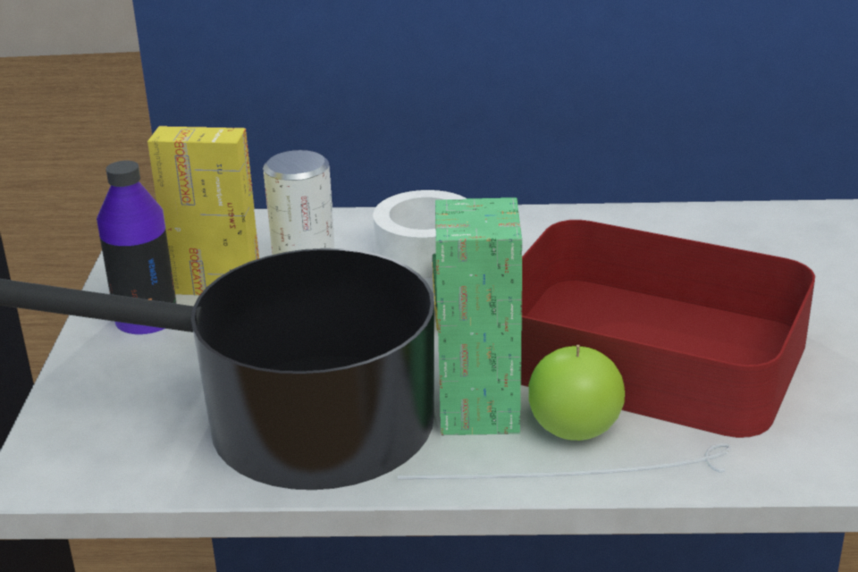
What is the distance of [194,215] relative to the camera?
4.096 ft

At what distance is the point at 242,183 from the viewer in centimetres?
123.0

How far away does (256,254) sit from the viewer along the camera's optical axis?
4.236ft

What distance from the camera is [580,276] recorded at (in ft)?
4.24

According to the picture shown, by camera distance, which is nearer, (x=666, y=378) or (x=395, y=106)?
(x=666, y=378)

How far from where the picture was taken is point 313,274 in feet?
3.75

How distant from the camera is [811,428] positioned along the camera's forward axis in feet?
3.52

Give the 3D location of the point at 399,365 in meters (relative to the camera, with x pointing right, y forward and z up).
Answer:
(-0.023, 0.994, -0.062)

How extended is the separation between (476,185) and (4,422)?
666mm

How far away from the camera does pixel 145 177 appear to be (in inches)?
139.09

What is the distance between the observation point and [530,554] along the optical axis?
2.02m

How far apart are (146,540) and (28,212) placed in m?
1.42

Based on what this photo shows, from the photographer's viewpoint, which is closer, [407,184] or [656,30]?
[656,30]

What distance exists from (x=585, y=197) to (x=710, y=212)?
0.29m

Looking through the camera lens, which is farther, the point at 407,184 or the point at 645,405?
the point at 407,184

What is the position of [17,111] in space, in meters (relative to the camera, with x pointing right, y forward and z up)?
(-1.292, 3.985, 0.549)

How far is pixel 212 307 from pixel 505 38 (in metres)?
0.66
